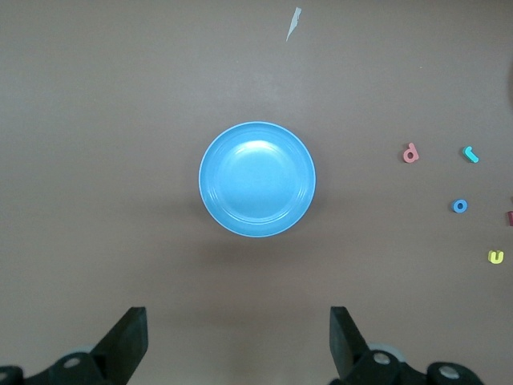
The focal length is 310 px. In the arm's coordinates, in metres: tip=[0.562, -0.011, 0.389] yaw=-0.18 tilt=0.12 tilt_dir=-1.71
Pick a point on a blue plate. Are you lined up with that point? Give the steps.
Blue plate: at (257, 170)
Where the gripper would land: (251, 184)
Offset right in the image ≈ 0.011 m
Offset up in the image ≈ 0.024 m
Image right, in the arm's axes = (cos(yaw), sin(yaw)) = (cos(-0.18), sin(-0.18)) = (0.984, -0.179)
Image up, in the arm's axes = (-sin(yaw), cos(yaw)) = (0.179, 0.984)
Move = offset right × image right + offset up × image up = 0.011 × (0.984, -0.179) + 0.024 × (0.179, 0.984) = (0.015, 0.022) m
Target = tip + move = (0.562, -0.011) + (0.015, 0.022) = (0.577, 0.011) m
Distance to move = √(0.015² + 0.022²) = 0.027 m
Lined up (within 0.02 m)? 0.027 ≥ 0.02, so no
